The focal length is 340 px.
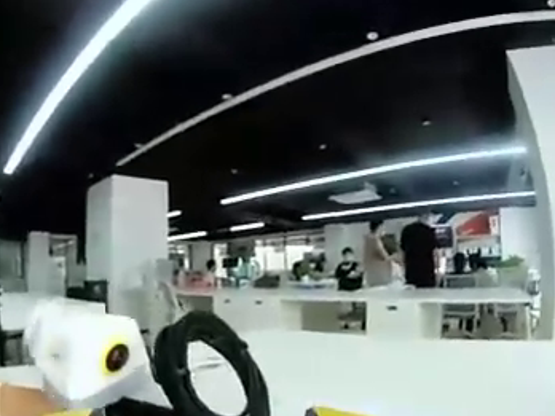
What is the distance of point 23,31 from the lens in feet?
6.04

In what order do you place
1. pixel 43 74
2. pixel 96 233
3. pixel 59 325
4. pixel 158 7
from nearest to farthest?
1. pixel 59 325
2. pixel 158 7
3. pixel 43 74
4. pixel 96 233

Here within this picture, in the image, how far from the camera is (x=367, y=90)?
3223 mm

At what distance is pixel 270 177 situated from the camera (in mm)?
5234

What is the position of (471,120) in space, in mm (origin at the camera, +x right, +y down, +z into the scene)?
(2359, -1126, 3481)

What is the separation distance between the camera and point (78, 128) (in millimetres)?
3506

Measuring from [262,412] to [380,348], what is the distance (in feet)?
2.14

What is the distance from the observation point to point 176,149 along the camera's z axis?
14.358 feet

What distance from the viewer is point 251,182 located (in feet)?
17.14

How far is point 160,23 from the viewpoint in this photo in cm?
225.8

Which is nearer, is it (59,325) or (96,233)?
(59,325)

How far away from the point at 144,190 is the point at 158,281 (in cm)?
187.7

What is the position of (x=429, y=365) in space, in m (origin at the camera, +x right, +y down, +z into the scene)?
(0.325, 0.295, 0.580)

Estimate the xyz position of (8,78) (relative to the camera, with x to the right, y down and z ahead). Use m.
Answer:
(-2.402, -1.395, 2.288)

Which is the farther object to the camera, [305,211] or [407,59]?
[305,211]

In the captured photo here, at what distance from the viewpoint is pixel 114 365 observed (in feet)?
0.65

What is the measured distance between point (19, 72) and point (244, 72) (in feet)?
6.94

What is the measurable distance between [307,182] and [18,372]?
4893 mm

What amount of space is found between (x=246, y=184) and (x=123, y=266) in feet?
7.34

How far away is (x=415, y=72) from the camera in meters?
2.86

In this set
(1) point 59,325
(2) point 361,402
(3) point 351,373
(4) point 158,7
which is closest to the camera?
(1) point 59,325

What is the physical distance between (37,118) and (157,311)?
8.731ft

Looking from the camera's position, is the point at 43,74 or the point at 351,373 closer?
the point at 351,373
